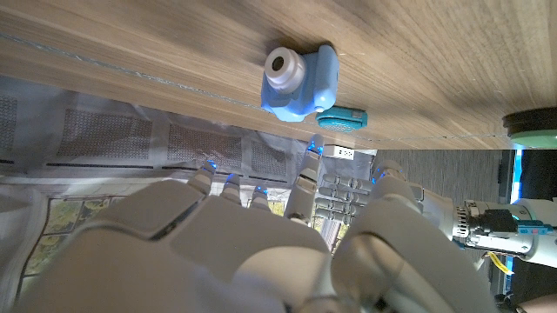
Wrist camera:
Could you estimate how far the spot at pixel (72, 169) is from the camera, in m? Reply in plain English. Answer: Relative to the camera, the spot at pixel (72, 169) sits at a depth of 0.424 meters.
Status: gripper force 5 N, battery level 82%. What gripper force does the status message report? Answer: The gripper force is 5 N.
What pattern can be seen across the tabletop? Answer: It has a streaky wood grain pattern.
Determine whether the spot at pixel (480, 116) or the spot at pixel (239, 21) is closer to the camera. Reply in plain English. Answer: Between the spot at pixel (480, 116) and the spot at pixel (239, 21), the one more in the foreground is the spot at pixel (239, 21).
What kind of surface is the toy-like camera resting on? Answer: A wooden tabletop
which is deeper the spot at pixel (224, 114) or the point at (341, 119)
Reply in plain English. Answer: For the spot at pixel (224, 114) versus the point at (341, 119), the deeper object is the spot at pixel (224, 114).
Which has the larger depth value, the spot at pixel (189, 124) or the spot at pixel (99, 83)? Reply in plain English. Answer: Seen from the camera, of the spot at pixel (189, 124) and the spot at pixel (99, 83) the further one is the spot at pixel (189, 124).
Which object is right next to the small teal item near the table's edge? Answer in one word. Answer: Camera
